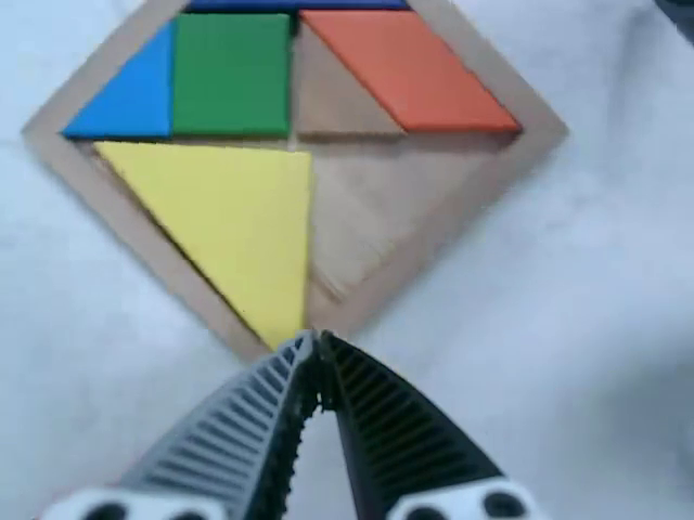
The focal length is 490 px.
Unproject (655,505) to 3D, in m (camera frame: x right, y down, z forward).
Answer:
(0.105, 0.083, 0.166)

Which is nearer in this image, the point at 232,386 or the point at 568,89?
the point at 232,386

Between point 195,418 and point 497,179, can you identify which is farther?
point 497,179

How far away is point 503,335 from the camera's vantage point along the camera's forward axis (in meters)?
0.164

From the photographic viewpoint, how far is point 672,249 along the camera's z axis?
0.525 feet

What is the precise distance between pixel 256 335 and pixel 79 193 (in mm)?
72

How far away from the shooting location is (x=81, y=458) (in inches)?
6.80

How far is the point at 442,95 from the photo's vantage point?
149 millimetres

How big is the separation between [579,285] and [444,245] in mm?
48

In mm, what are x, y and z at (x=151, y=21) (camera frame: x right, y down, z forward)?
(-60, -73, 150)

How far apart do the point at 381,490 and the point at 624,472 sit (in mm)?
127

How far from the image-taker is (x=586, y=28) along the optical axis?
6.16 inches

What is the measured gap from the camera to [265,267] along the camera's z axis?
155 mm

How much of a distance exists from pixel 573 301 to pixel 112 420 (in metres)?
0.162

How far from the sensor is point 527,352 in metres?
0.164

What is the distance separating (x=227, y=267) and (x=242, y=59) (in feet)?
0.210

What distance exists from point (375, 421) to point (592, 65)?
0.134m

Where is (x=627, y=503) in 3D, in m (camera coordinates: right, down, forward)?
(0.096, 0.082, 0.166)

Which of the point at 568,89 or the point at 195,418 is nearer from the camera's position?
the point at 195,418

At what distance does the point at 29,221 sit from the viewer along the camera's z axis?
167 millimetres

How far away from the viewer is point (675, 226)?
15.9 cm
